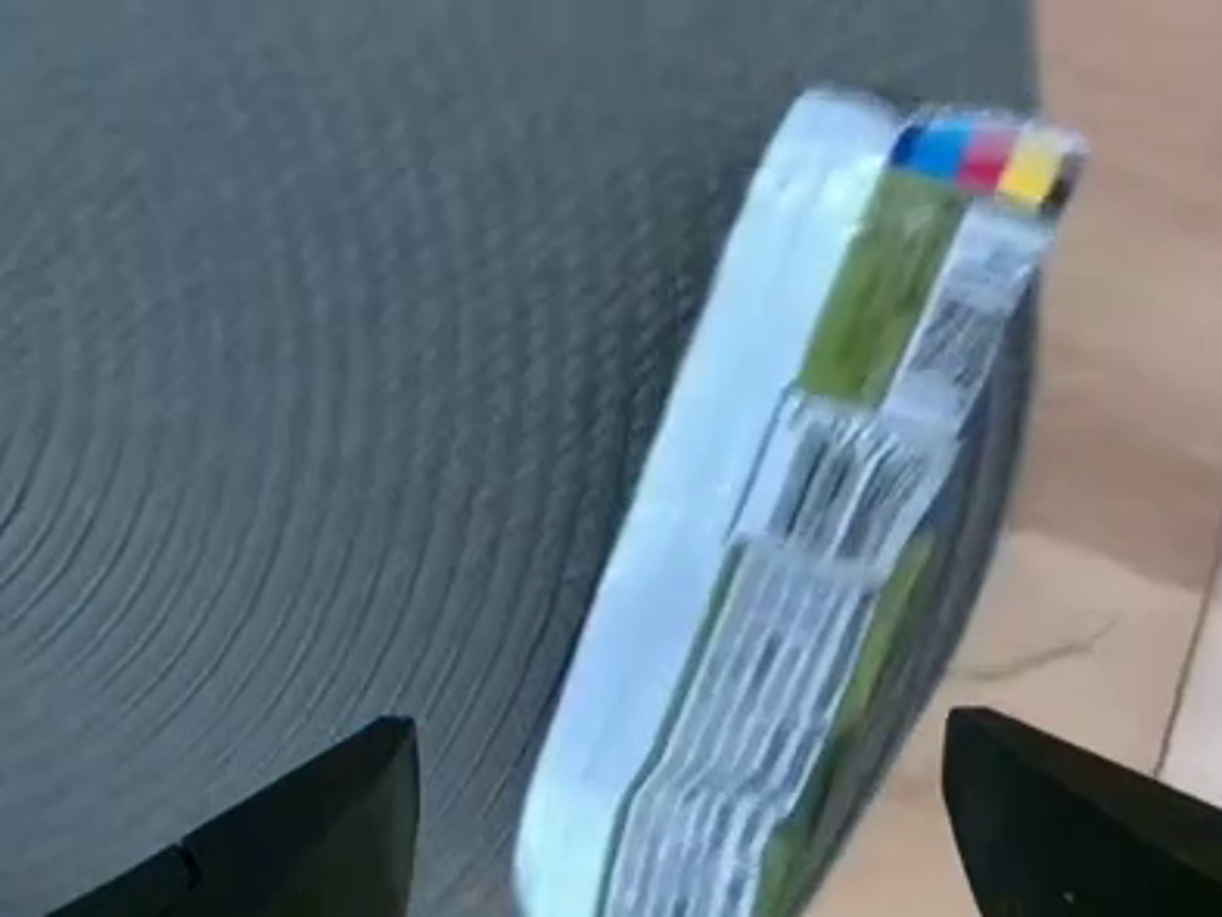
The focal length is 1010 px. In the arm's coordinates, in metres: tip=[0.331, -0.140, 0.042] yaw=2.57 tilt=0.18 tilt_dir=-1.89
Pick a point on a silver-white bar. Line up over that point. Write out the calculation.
Silver-white bar: at (778, 557)
Spot straight below the gripper: (670, 684)
Gap right in the picture ≈ 0.013 m
Gap up in the picture ≈ 0.018 m
Picture right, in the arm's axes = (cos(yaw), sin(yaw)) = (cos(2.57), sin(2.57)) = (-0.841, 0.541)
Picture up, in the arm's axes = (-sin(yaw), cos(yaw)) = (-0.541, -0.841)
Move = gap right · picture right + gap up · picture up = 0.013 · (-0.841, 0.541) + 0.018 · (-0.541, -0.841) = (-0.021, -0.008) m
Target = tip + move = (0.331, -0.140) + (-0.021, -0.008) = (0.310, -0.148) m
Distance to move = √((-0.021)² + (-0.008)²) = 0.022 m
Lined up to begin with (within 0.02 m)? 0.022 ≥ 0.02, so no
